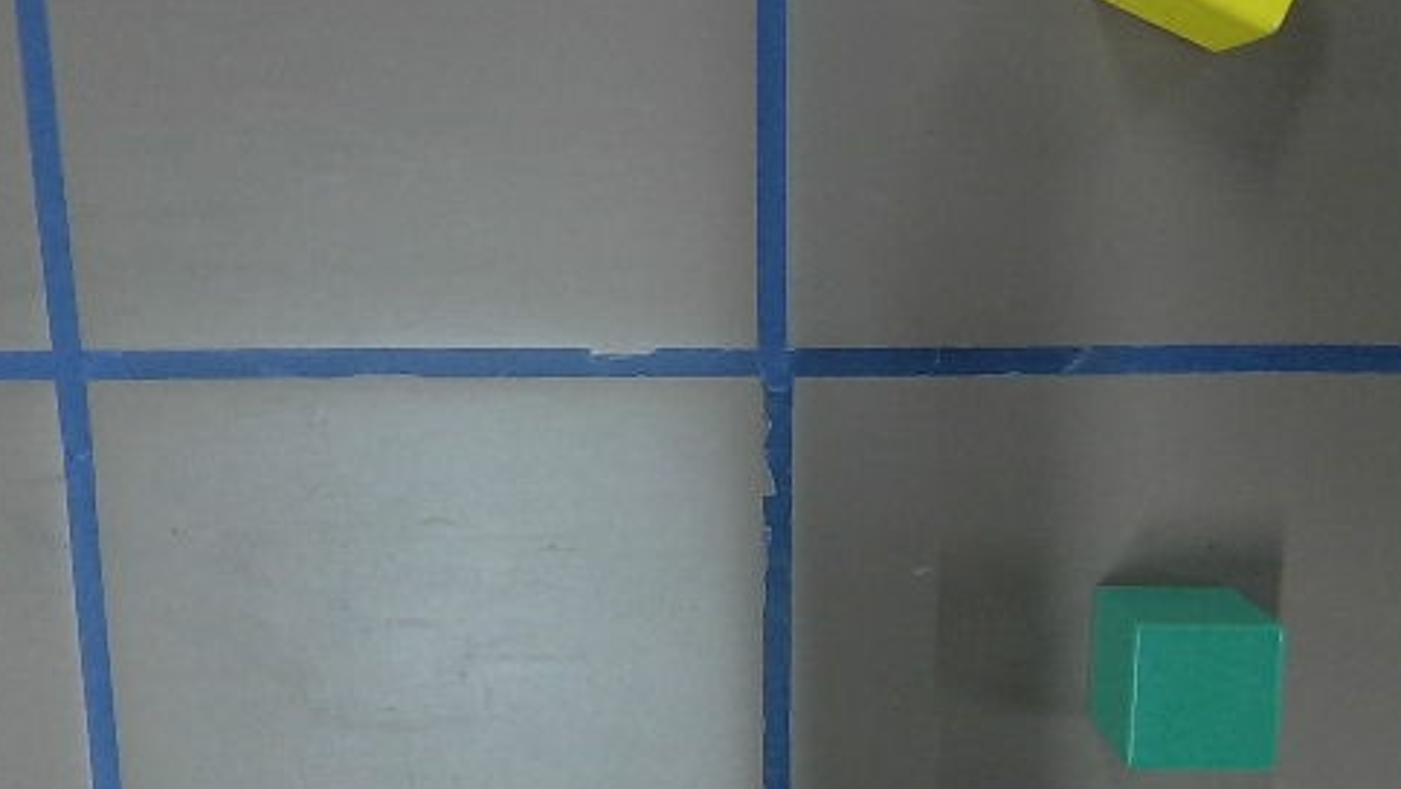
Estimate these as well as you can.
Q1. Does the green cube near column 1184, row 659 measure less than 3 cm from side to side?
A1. no

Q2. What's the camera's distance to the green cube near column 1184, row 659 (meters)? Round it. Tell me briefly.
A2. The green cube near column 1184, row 659 appears at a camera distance of 0.43 m.

